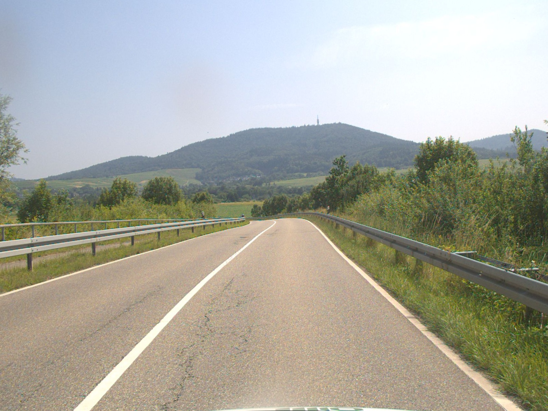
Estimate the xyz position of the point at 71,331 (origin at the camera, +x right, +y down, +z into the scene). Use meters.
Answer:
(-2.32, 1.37, 6.41)

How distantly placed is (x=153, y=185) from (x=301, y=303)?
5356 centimetres

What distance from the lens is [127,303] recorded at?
796cm

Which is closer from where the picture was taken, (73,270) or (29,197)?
(73,270)

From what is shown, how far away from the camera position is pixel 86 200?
106 feet

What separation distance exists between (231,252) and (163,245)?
496cm

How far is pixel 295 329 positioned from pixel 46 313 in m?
3.39

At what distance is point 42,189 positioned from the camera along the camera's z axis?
30.6 metres

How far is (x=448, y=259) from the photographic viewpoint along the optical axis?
8398 millimetres

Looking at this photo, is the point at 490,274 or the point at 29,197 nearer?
the point at 490,274

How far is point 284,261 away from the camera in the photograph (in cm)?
1372

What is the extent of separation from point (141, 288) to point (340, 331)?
4334mm

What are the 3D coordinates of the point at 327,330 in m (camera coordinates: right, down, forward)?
(0.62, 1.38, 6.40)

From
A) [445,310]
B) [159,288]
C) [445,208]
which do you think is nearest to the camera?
[445,310]

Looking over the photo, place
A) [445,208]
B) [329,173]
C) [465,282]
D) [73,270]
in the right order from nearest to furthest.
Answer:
[465,282], [73,270], [445,208], [329,173]

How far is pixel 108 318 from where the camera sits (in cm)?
705

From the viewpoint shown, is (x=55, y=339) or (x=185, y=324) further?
(x=185, y=324)

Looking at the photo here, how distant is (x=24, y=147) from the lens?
28.1m

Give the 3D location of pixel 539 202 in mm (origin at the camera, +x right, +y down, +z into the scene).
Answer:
(6464, -62, 13269)

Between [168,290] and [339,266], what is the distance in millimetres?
4522

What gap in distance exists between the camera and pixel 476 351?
5.23 metres

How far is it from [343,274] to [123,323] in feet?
17.3

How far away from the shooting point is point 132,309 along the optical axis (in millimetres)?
7573
